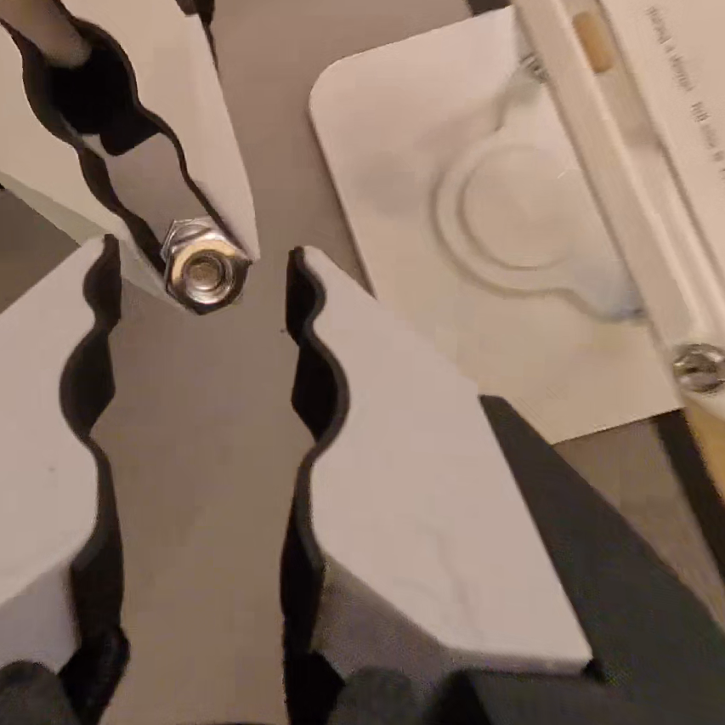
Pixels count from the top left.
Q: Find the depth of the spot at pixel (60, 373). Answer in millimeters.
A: 88 mm
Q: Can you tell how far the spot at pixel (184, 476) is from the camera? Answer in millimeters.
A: 335 mm
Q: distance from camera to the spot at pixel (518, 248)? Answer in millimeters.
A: 366 mm
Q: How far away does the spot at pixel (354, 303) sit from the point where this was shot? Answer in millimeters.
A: 115 mm
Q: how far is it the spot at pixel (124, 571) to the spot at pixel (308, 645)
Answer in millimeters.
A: 93 mm
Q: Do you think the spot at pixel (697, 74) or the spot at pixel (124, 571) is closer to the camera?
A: the spot at pixel (697, 74)
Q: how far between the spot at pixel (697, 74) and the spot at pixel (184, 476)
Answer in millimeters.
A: 258 mm
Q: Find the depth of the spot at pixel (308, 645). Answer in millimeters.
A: 324 mm
